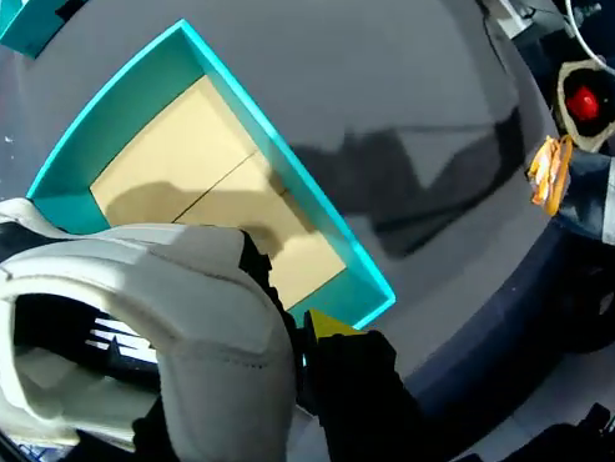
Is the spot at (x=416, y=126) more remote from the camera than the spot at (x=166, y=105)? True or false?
true
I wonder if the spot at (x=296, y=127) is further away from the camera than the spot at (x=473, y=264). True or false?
false
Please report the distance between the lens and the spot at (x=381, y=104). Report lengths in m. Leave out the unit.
0.356
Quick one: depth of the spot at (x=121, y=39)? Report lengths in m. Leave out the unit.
0.279
